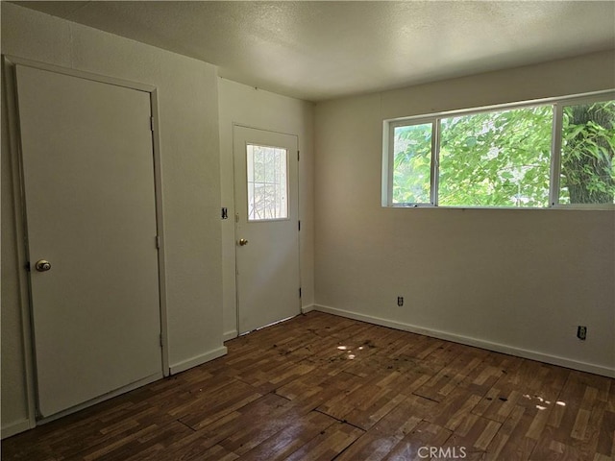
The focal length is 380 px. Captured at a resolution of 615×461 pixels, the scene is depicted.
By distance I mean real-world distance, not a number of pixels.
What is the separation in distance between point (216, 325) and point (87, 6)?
7.88ft

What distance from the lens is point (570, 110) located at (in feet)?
9.84

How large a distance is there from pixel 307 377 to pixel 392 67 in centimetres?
257

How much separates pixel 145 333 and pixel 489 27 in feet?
10.1

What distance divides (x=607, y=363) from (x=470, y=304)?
1.04 meters

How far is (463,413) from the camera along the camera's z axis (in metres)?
2.40

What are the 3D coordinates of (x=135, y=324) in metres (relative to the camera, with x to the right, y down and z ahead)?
(-1.22, 0.67, 2.72)

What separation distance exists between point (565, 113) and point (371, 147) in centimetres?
170

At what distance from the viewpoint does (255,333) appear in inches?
152

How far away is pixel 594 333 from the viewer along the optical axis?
2.92 m

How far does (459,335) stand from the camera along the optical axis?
357cm

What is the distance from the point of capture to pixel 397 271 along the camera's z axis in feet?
12.9

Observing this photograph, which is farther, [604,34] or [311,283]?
[311,283]

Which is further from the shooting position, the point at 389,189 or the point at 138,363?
the point at 389,189

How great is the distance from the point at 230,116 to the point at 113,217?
1.50 metres

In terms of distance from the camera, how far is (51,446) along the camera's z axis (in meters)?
2.10

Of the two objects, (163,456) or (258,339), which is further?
(258,339)

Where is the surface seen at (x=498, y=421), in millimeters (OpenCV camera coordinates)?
(1163, 1163, 2322)

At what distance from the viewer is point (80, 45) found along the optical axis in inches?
92.9

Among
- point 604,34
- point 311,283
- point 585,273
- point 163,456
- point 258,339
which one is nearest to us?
point 163,456

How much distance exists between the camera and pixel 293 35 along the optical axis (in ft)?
8.04

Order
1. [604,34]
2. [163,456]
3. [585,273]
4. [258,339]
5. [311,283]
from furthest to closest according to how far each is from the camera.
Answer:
1. [311,283]
2. [258,339]
3. [585,273]
4. [604,34]
5. [163,456]

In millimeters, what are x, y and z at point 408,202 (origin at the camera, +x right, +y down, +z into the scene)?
(1037, -290, 3896)
